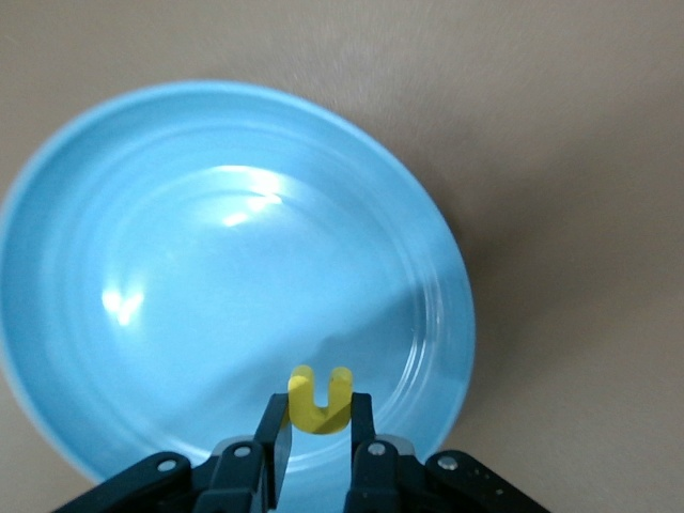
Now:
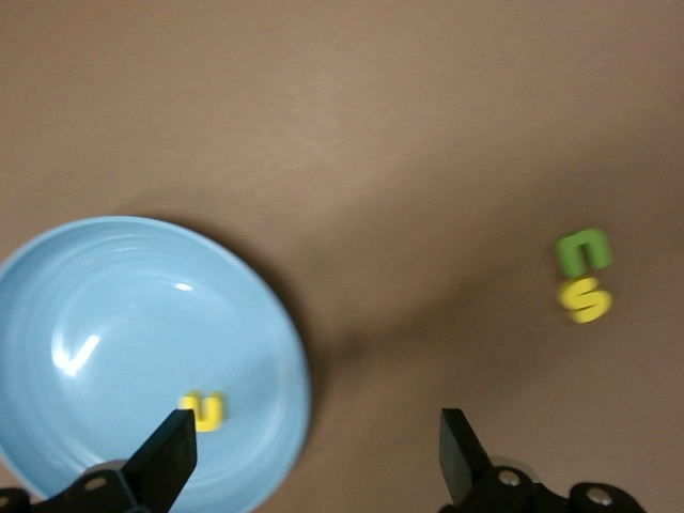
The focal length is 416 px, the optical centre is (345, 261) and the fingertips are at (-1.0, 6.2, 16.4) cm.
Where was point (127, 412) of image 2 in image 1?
[205, 376]
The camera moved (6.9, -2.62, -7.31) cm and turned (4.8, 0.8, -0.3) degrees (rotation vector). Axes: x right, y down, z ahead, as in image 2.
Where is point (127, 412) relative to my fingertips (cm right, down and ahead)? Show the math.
In image 1: (205, 376)
Lens distortion: small
Without the rotation = (205, 376) rotated by (-4.8, -0.8, 0.3) degrees = (194, 414)
Shift in x = 194 − 127 = 67 px
Pixels from centre = 194 − 345 = -151 px
Depth = (focal length × move right − pixels from centre × move ahead) / shift = (416 × 6.9 − (-151) × (-7.31)) / 67 = (2870.4 − 1103.81) / 67 = 1766.59 / 67 = 26.4 cm
Right of the camera ≈ -14.0 cm
Down from the camera ≈ 9.7 cm
From the fingertips = (right, down, depth) − fingertips = (-14.0, 9.7, 26.4) − (-1.0, 6.2, 16.4) = (-13.0, 3.5, 10.0) cm
Would the fingertips close on that exact spot? no
